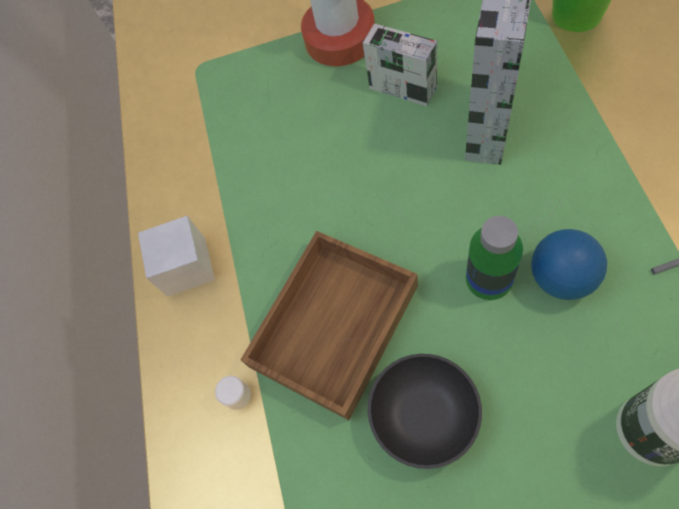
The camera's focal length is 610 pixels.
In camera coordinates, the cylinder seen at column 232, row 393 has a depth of 56.9 cm.
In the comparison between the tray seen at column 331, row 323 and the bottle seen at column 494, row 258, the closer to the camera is the bottle.
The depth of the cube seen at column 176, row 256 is 60.7 cm.
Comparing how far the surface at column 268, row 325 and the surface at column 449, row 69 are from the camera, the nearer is the surface at column 268, row 325.
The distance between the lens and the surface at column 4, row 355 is 72.9 cm.
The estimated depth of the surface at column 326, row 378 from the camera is 58.6 cm.
